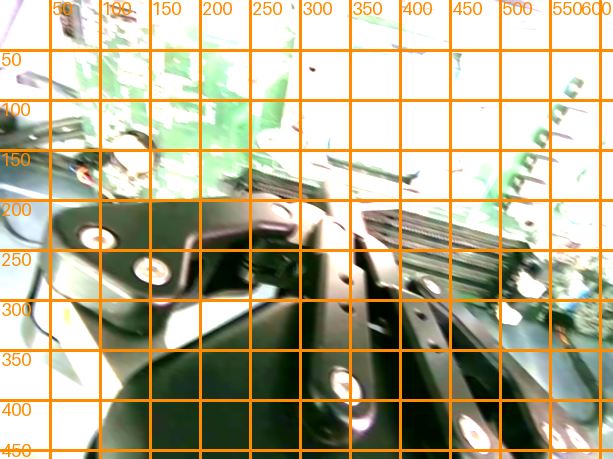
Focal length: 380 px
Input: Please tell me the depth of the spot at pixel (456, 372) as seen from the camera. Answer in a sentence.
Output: The picture puts the spot at pixel (456, 372) at a depth of 8.1 cm.
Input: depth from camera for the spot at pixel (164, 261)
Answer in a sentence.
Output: Looking through the camera, the spot at pixel (164, 261) is about 7.7 cm away.
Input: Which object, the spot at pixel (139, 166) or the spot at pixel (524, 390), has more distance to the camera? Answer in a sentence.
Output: Of the spot at pixel (139, 166) and the spot at pixel (524, 390), the camera is farther from the spot at pixel (139, 166).
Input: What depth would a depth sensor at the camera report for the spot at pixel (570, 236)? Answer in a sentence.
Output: The distance between the camera and the spot at pixel (570, 236) comes out to 17.6 cm.
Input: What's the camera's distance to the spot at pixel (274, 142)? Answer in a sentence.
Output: The spot at pixel (274, 142) lies at roughly 17.6 cm from the camera.
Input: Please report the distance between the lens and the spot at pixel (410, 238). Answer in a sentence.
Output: From the lens, the spot at pixel (410, 238) is about 19.0 cm away.
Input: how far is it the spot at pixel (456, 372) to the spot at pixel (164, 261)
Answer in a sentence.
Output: The spot at pixel (164, 261) lies at a distance from the spot at pixel (456, 372) of about 6.6 cm.
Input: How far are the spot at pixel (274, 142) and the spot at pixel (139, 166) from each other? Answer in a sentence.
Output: In the real scene, the spot at pixel (274, 142) and the spot at pixel (139, 166) are separated by 7.2 cm, point to point.
